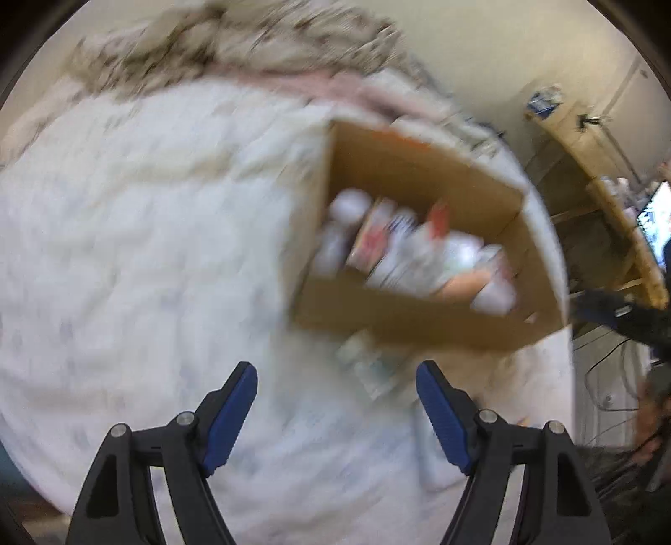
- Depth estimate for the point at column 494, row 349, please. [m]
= 0.256
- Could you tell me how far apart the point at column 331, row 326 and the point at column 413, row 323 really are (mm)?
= 69
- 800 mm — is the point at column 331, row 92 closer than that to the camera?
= Yep
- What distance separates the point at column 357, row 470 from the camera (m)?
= 0.182
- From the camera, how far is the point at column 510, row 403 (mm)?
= 242
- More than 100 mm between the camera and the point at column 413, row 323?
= Yep
